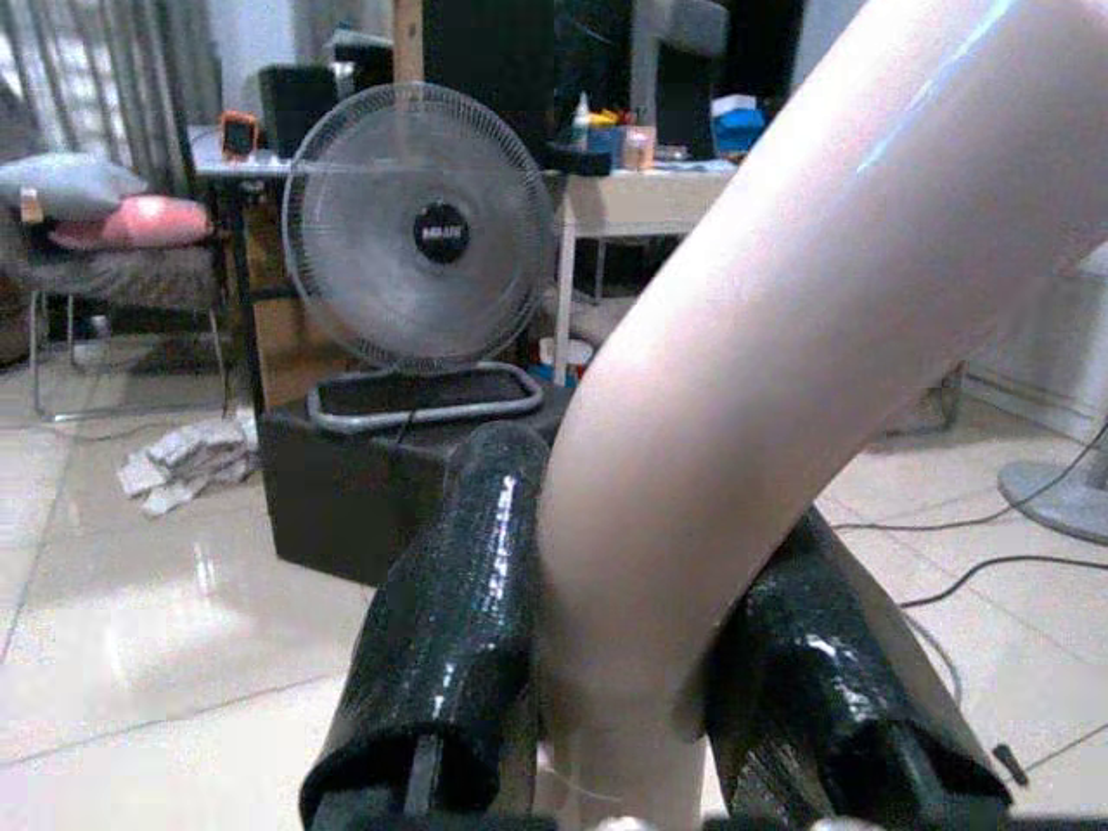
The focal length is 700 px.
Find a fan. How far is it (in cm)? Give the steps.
Pixel: (418, 224)
Endpoints: (289, 268), (552, 238)
Apparent size = √((552 - 289)² + (268 - 238)²) = 265 px
True size ≈ 40.8 cm
Depth = focal length × true size / apparent size = 700 × 40.8 / 265 = 107.8 cm
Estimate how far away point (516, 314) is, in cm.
114.5
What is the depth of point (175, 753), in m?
0.878
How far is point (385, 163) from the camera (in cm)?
99.6
